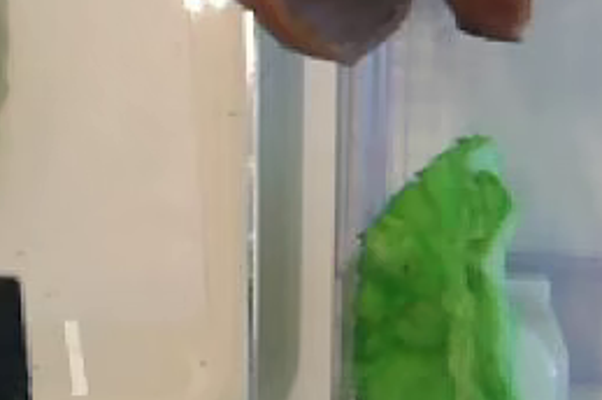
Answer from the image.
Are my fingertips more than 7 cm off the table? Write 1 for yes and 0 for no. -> 1.
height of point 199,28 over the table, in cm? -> 0.0 cm.
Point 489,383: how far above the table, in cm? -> 9.2 cm.
